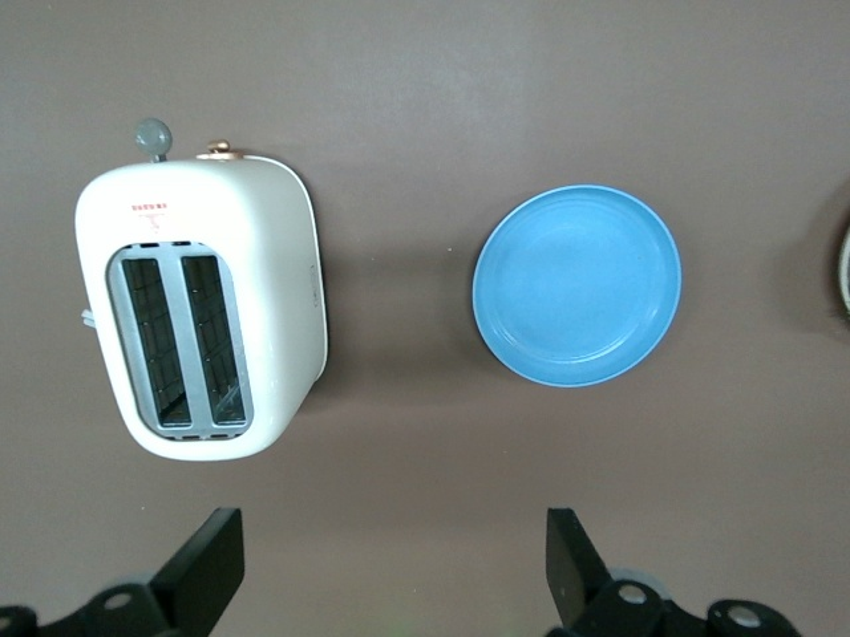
How do I get my jaws over to the blue plate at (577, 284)? Need all three directions.
[A] 0.156 meters to the right, then 0.071 meters down, then 0.353 meters forward [B] 0.156 meters to the left, then 0.071 meters up, then 0.353 meters forward [C] 0.156 meters to the right, then 0.071 meters up, then 0.353 meters forward [D] 0.156 meters to the left, then 0.071 meters down, then 0.353 meters forward
=> [C] 0.156 meters to the right, then 0.071 meters up, then 0.353 meters forward
